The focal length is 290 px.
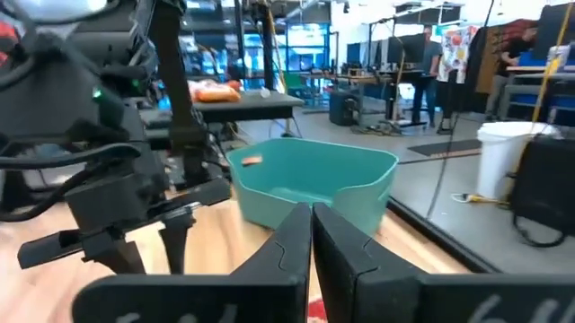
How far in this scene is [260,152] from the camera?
2.001 feet

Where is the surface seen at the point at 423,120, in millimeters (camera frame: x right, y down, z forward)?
(2125, -648, 4443)

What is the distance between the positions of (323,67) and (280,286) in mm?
5337

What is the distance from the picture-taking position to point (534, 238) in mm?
1782

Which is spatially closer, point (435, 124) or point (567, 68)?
point (567, 68)

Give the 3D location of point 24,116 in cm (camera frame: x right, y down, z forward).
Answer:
(-17.5, -3.1, 19.3)

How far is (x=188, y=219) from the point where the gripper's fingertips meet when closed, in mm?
195

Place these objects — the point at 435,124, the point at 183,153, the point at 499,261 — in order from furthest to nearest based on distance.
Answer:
the point at 435,124
the point at 499,261
the point at 183,153

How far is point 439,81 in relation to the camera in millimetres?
4185

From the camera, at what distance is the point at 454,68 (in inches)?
159.33

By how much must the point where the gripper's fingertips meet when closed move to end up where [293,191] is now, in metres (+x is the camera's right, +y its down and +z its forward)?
(0.008, 0.045, 0.535)

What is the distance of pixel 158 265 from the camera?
42.2 centimetres

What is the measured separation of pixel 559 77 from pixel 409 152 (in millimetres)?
1542

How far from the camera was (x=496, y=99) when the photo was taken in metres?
4.027

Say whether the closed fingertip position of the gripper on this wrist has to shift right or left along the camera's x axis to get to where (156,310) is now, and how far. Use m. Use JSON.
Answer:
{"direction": "left", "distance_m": 0.026}

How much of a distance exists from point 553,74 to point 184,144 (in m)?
2.685

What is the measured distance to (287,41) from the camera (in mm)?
5052

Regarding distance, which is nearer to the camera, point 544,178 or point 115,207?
point 115,207

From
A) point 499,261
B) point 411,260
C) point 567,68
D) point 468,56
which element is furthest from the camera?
point 468,56

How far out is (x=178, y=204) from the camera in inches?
10.75

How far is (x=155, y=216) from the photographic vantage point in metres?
0.266

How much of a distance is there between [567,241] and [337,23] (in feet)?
13.987

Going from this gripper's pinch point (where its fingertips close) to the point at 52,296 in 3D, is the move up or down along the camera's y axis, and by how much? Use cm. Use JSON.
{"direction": "down", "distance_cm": 15.1}

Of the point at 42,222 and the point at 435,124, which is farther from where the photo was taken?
the point at 435,124

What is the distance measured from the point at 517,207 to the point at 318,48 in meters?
3.939

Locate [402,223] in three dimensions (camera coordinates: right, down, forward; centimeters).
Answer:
(20.9, 10.9, 51.9)

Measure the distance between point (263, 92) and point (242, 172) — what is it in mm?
637
